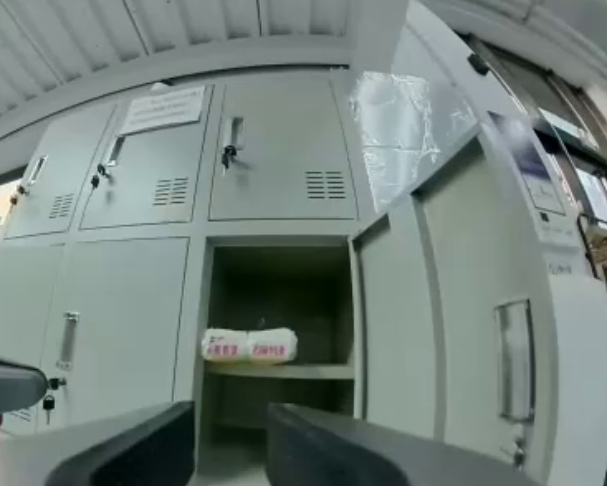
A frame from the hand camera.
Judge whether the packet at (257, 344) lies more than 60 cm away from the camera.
No
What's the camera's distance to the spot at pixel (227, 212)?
41.7 cm
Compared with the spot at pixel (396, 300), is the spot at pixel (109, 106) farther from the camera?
Yes
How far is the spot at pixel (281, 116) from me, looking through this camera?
52.9 cm
